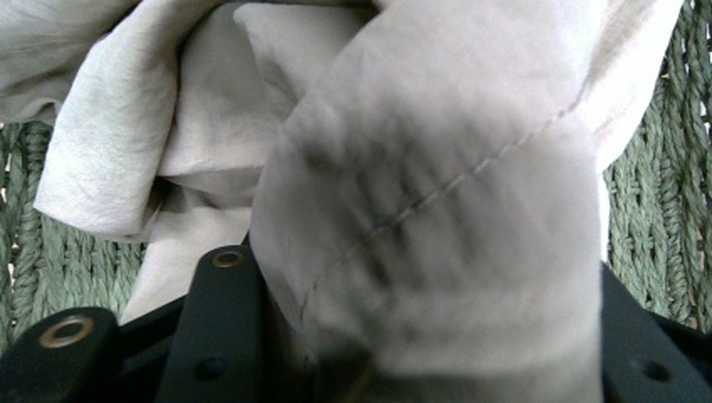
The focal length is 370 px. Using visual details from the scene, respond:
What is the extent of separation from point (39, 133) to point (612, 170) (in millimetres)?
219

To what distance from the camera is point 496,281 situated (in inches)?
2.09

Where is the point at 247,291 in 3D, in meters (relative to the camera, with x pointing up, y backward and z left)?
(-0.018, -0.073, 0.022)

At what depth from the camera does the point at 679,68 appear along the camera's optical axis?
0.148 metres

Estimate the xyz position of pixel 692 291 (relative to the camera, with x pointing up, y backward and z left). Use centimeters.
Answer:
(-3.6, -14.7, -13.7)

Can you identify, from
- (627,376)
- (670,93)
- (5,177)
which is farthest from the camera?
(670,93)

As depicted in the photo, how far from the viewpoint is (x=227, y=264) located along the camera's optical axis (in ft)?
0.269

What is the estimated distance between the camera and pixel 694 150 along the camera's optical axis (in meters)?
0.144

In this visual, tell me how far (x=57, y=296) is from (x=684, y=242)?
0.239 m

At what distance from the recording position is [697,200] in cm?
14.5

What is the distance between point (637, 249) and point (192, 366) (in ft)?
0.562

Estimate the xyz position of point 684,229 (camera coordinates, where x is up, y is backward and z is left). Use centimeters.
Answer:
(-1.1, -14.9, -13.6)

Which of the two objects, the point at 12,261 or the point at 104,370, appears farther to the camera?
the point at 12,261

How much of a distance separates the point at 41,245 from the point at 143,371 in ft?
0.305

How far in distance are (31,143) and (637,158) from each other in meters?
0.232

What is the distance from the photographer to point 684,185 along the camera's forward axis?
0.488 ft

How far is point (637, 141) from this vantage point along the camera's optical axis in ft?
0.505

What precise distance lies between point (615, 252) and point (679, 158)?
1.85 inches

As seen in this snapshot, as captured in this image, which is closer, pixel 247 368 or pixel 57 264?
pixel 247 368

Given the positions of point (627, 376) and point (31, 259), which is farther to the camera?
point (31, 259)

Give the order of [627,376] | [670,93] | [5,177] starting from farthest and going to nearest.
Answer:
[670,93] → [5,177] → [627,376]

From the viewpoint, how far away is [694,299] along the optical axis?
0.148 metres

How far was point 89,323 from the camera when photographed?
0.063 meters
